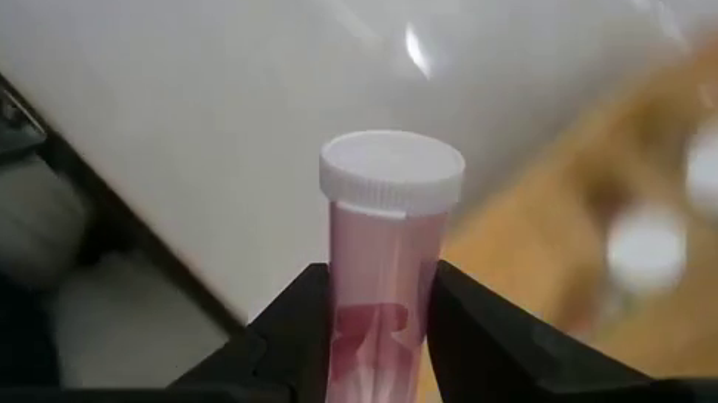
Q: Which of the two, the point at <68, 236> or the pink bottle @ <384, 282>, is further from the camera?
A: point at <68, 236>
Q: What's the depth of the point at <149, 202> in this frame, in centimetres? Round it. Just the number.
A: 32
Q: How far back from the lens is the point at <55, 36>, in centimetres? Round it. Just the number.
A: 30
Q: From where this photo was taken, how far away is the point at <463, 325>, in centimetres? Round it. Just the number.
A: 8
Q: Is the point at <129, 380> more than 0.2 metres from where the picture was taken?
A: Yes.
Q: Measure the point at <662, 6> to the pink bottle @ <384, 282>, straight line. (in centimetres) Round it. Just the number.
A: 20
